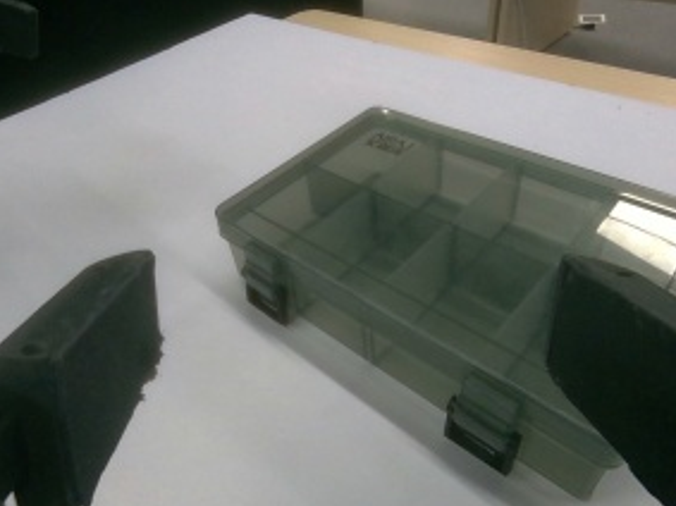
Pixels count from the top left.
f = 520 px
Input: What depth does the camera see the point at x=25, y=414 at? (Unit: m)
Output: Approximately 0.061m
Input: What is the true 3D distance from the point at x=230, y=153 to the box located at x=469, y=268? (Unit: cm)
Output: Approximately 21.5cm
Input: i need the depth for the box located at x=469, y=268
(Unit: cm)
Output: Approximately 25.0cm
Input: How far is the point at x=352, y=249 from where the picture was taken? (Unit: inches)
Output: Approximately 10.7in
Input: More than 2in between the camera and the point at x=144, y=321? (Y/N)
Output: Y
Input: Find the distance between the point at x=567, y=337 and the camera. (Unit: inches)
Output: Approximately 3.8in
